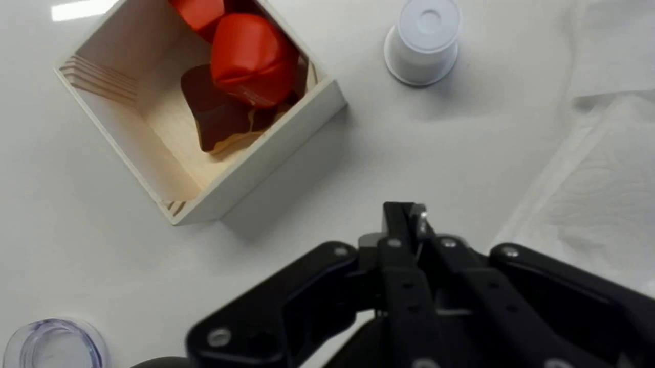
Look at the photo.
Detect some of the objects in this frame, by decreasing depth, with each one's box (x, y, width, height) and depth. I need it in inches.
clear plastic lid: [3, 318, 106, 50], 11.8 in
wooden box: [56, 0, 290, 225], 11.1 in
brown plastic piece: [181, 64, 117, 90], 10.7 in
white paper towel: [496, 0, 159, 296], 9.3 in
red object: [211, 14, 88, 94], 8.6 in

